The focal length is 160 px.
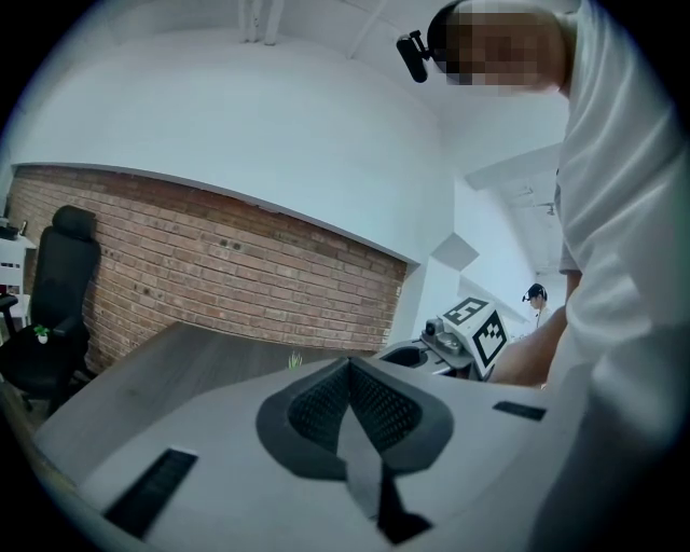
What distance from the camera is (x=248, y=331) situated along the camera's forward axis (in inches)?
30.38

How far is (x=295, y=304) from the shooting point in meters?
0.871

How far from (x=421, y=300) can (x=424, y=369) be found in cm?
90.6

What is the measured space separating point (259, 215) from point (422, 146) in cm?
136.0

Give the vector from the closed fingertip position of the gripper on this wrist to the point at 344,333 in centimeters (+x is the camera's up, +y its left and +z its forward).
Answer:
(-30.6, 1.3, 88.4)

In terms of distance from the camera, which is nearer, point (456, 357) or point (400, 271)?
point (456, 357)

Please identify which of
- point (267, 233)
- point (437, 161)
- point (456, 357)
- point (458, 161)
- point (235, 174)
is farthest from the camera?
point (437, 161)

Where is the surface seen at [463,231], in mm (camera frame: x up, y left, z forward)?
(298, -766, 903)

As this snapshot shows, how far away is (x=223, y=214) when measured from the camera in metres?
0.700

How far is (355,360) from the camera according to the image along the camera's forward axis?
0.106 metres

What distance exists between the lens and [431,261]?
1005 millimetres

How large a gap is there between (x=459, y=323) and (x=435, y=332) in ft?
0.133

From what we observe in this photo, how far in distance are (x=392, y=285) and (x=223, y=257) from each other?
1057mm

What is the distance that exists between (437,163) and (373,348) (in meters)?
1.615

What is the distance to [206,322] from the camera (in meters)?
0.682

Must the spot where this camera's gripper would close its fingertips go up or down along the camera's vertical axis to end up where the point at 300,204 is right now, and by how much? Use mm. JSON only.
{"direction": "up", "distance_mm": 401}

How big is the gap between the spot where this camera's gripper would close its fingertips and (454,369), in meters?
0.125

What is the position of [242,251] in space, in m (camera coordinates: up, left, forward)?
(0.130, 0.532, 0.751)

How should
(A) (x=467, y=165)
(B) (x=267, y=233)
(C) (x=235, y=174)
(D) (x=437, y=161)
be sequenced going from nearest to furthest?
(C) (x=235, y=174) → (B) (x=267, y=233) → (A) (x=467, y=165) → (D) (x=437, y=161)

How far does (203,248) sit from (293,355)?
2.349 ft

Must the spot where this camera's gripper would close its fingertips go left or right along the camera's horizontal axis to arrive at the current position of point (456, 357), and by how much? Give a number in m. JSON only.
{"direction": "right", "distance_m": 0.119}

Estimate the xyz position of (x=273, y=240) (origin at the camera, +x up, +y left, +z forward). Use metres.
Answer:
(0.191, 0.382, 0.811)

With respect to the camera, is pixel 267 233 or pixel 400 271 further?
pixel 400 271

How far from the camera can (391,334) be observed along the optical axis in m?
1.119

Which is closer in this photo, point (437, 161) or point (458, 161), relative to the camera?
point (458, 161)

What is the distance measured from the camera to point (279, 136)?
653 mm

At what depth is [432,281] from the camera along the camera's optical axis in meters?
1.016
